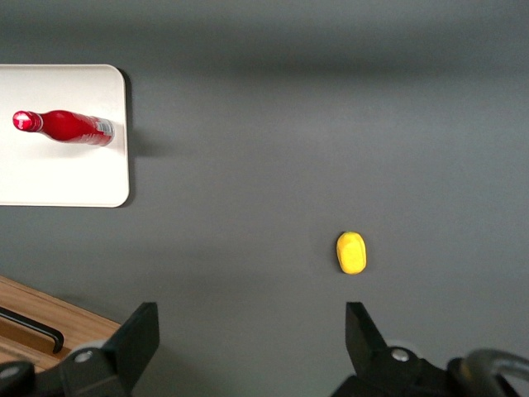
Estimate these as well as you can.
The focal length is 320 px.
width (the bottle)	4.7 cm
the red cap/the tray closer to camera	The red cap
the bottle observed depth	47.7 cm
